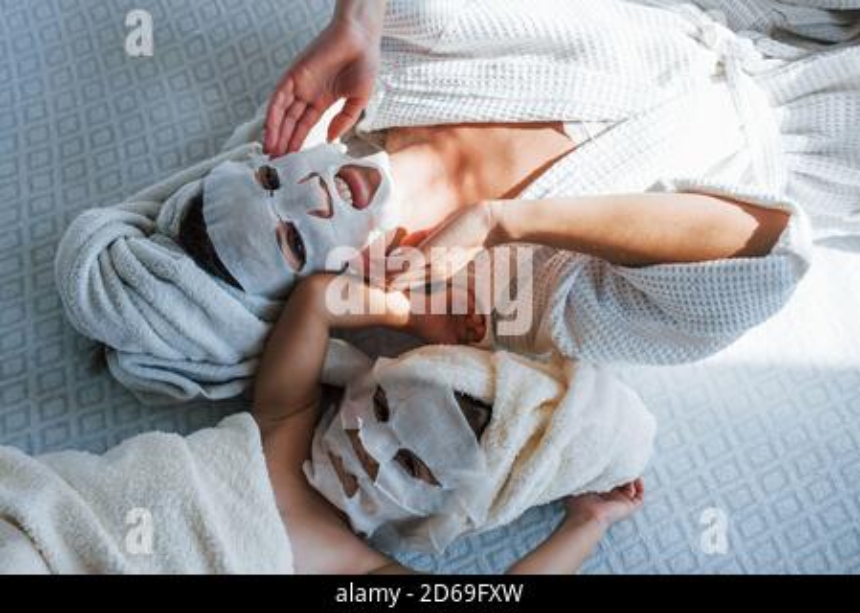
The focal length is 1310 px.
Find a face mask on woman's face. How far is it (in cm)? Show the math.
Position in the image: (295, 213)
Opposite edges: (209, 238), (389, 188)
Apparent span = √((389 - 209)² + (238 - 188)²) = 187 px
True span ≈ 18.5 cm
Distance from the camera = focal length · true span / apparent span = 1310 · 18.5 / 187 = 129.6 cm
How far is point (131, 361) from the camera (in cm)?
130.5
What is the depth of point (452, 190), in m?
1.387
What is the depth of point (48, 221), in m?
1.412
